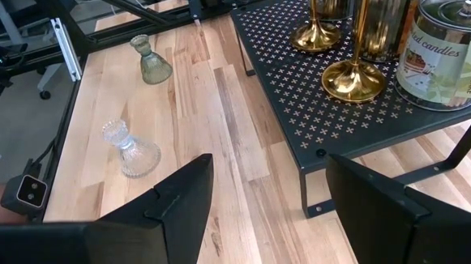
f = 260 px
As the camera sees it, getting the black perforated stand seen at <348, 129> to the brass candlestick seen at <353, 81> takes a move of 1.5 centimetres to the right, 5.1 centimetres up and 2.3 centimetres forward.
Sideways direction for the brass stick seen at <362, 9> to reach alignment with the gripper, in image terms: left.
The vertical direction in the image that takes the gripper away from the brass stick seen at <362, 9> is down.
